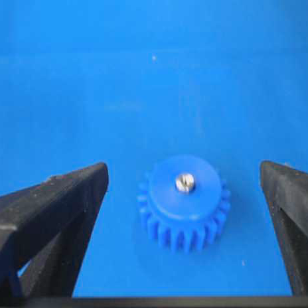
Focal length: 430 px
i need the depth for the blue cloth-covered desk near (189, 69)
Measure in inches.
15.4 in
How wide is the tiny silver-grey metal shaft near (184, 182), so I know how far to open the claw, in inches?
0.5 in
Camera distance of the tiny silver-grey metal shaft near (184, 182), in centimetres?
28.2 cm
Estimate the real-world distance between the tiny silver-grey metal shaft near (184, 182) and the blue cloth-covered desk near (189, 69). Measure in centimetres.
14.4 cm
